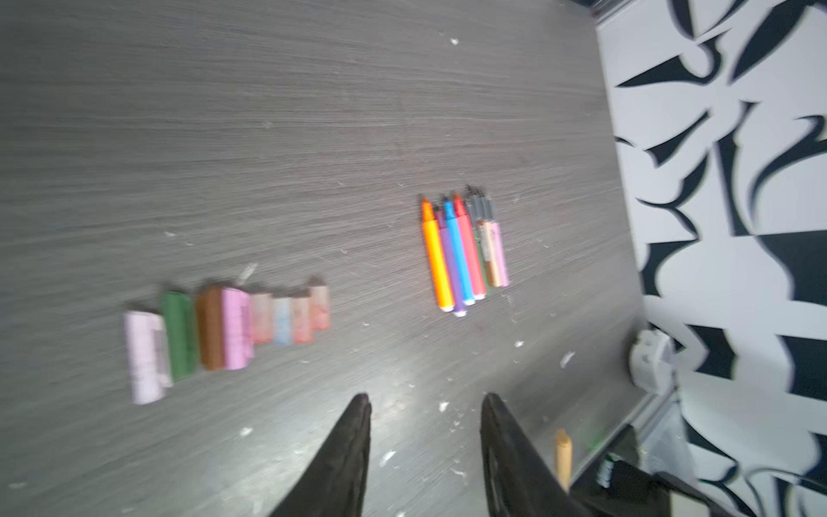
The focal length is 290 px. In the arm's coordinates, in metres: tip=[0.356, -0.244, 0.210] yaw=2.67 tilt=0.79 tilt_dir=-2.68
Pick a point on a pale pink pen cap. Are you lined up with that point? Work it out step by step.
Pale pink pen cap: at (234, 298)
Going straight down, the gripper lands at: (310, 337)
Gap right in the picture ≈ -0.059 m
Gap up in the picture ≈ 0.032 m
Picture right, in the arm's axes = (cos(yaw), sin(yaw)) = (cos(2.67), sin(2.67)) = (-0.891, 0.454)
Picture up, in the arm's axes = (-sin(yaw), cos(yaw)) = (-0.454, -0.891)
Move = gap right * picture right + gap up * picture up = -0.059 * (-0.891, 0.454) + 0.032 * (-0.454, -0.891) = (0.038, -0.055) m
Goal = tip + move = (0.356, -0.244) + (0.038, -0.055) = (0.394, -0.299) m
Distance to move = sqrt(0.038^2 + (-0.055)^2) = 0.067 m
Lined up (within 0.02 m)? 0.067 >= 0.02, so no
